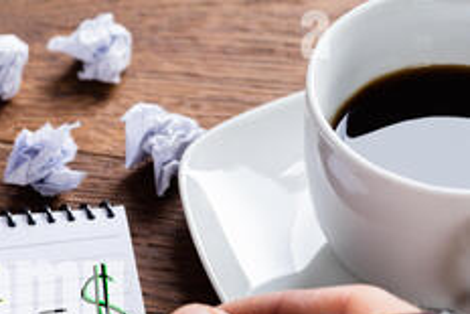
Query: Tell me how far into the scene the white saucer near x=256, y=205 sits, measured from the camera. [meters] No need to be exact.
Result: 0.64 meters
